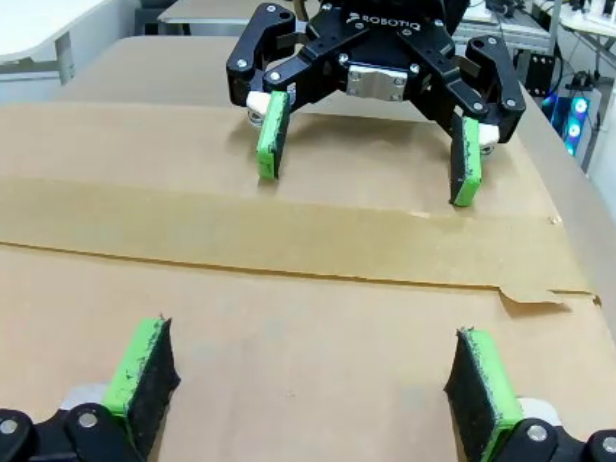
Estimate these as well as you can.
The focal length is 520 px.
* **the spot at pixel [231, 345] distance from lens:** 6.3 inches
* **depth at the spot at pixel [445, 446]:** 5.2 inches
* **viewer distance to the spot at pixel [203, 461]:** 5.0 inches
